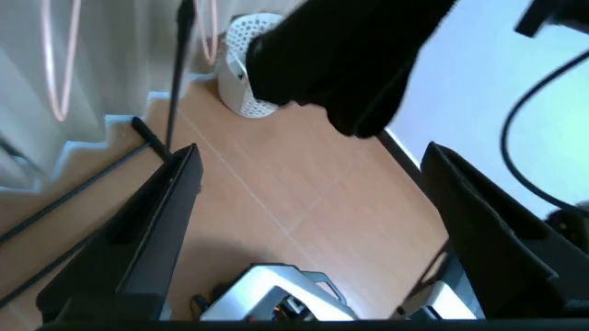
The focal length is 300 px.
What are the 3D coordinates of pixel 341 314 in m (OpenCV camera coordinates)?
(0.176, 0.525, 1.054)

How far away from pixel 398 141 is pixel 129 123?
1.355 meters

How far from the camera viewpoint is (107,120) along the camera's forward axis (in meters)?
1.173

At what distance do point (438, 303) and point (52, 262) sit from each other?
1.130 meters

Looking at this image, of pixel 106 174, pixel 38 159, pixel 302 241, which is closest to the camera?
pixel 38 159

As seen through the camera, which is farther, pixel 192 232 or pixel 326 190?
pixel 326 190

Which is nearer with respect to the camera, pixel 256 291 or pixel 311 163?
pixel 256 291

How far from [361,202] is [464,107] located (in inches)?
25.82

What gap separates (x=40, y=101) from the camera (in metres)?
0.812

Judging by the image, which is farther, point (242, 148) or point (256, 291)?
point (242, 148)

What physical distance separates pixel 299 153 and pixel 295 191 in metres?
0.208

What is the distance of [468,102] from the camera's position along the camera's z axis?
51.93 inches

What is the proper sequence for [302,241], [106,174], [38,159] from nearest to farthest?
[38,159] < [106,174] < [302,241]

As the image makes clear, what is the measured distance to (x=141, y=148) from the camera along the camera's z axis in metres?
1.185

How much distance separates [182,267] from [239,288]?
0.294 meters

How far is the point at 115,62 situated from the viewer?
34.98 inches

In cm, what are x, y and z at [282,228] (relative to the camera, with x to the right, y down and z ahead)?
(-4.0, 27.8, 134.5)

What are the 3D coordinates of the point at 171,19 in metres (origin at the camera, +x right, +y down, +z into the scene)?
(-0.362, -0.443, 0.899)

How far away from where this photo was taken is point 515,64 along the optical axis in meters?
1.117

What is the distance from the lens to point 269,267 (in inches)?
40.15

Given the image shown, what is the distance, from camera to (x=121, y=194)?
1.118 meters

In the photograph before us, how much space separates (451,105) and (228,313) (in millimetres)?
1276

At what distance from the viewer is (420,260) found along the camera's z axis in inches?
62.29
